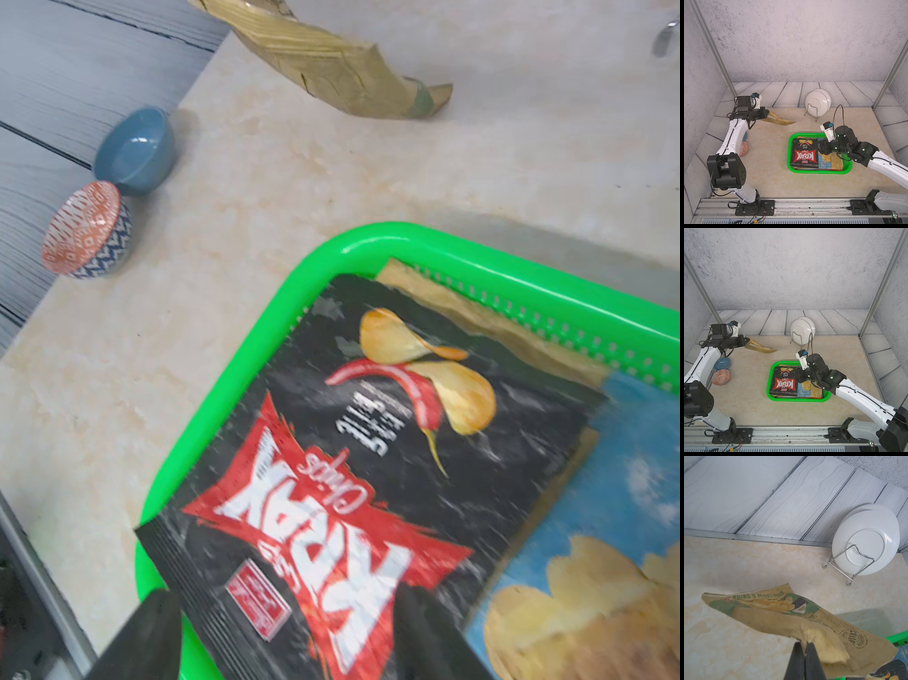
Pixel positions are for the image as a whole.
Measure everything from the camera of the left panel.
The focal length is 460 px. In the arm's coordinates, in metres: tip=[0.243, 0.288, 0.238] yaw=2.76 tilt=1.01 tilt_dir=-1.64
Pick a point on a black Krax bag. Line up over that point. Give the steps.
Black Krax bag: at (351, 479)
Spot straight below the gripper: (451, 593)
Gap right in the image ≈ -0.026 m
Gap up in the image ≈ 0.047 m
Image right, in the arm's axes = (cos(yaw), sin(yaw)) = (cos(2.76), sin(2.76)) = (-0.928, 0.372)
Image up, in the arm's axes = (-sin(yaw), cos(yaw)) = (-0.372, -0.928)
Move = gap right · image right + gap up · image up = -0.026 · (-0.928, 0.372) + 0.047 · (-0.372, -0.928) = (0.007, -0.053) m
Goal = tip + move = (0.243, 0.288) + (0.007, -0.053) = (0.250, 0.235) m
Length of the move = √(0.007² + (-0.053)²) = 0.053 m
Lined up before the move (within 0.02 m)? 0.053 ≥ 0.02, so no
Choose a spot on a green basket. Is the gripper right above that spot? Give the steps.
Green basket: at (231, 396)
Spot straight below the gripper: (451, 593)
Gap right in the image ≈ -0.106 m
Gap up in the image ≈ 0.102 m
Image right, in the arm's axes = (cos(yaw), sin(yaw)) = (cos(2.76), sin(2.76)) = (-0.928, 0.372)
Image up, in the arm's axes = (-sin(yaw), cos(yaw)) = (-0.372, -0.928)
Move = gap right · image right + gap up · image up = -0.106 · (-0.928, 0.372) + 0.102 · (-0.372, -0.928) = (0.060, -0.134) m
Goal = tip + move = (0.243, 0.288) + (0.060, -0.134) = (0.303, 0.154) m
Length of the move = √(0.060² + (-0.134)²) = 0.147 m
Lined up (within 0.02 m)? 0.147 ≥ 0.02, so no
